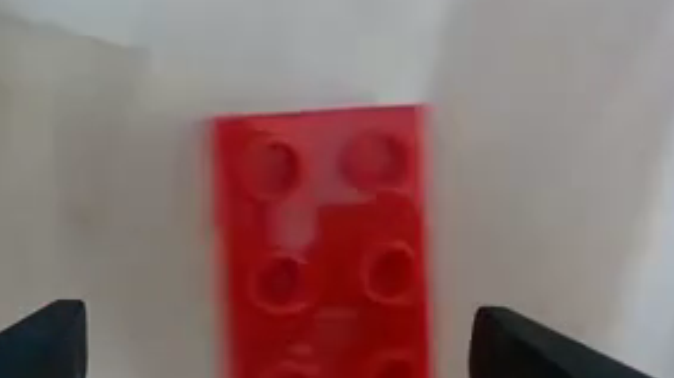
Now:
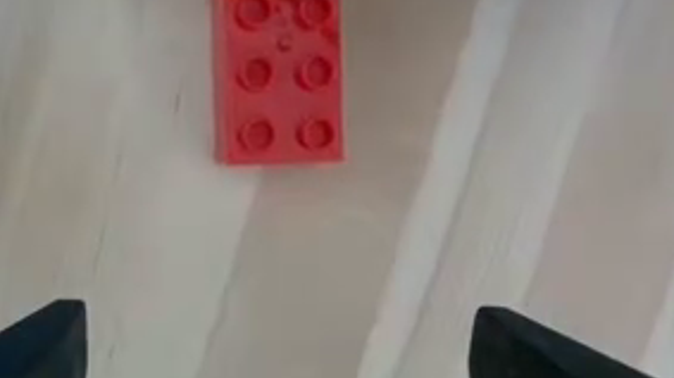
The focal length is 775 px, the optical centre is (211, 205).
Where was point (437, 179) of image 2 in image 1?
out of view
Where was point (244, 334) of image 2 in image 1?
out of view
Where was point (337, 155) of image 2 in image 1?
out of view
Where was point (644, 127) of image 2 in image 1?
out of view
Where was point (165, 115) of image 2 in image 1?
out of view
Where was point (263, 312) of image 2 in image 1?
out of view
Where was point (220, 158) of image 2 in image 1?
out of view
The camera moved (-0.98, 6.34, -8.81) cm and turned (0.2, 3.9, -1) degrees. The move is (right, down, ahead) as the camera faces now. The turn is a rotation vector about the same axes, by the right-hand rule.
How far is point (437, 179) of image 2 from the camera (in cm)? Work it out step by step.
Match in image 1: out of view, so can't triangulate
Estimated depth ≈ 23.2 cm
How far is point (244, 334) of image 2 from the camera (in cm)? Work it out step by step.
Match in image 1: out of view, so can't triangulate
Estimated depth ≈ 22.6 cm
